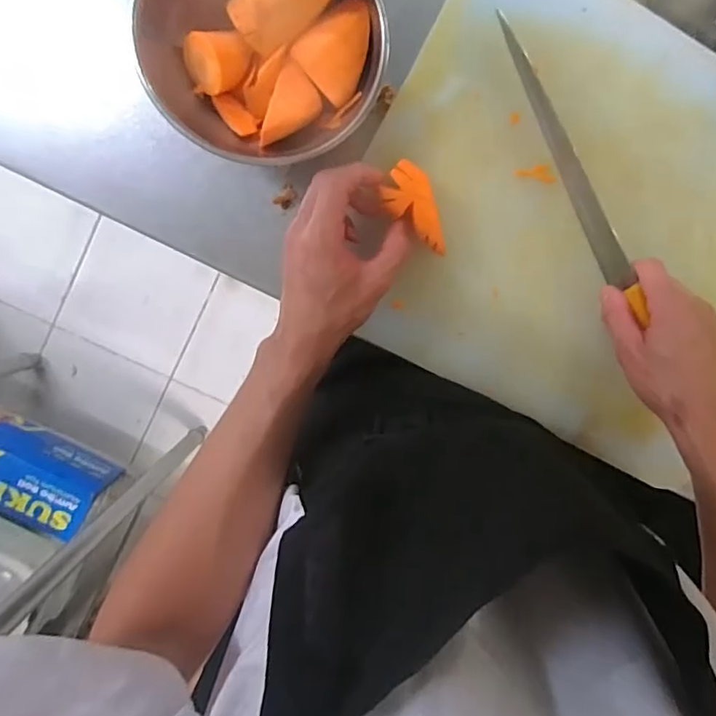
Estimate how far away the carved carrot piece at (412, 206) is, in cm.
39.1
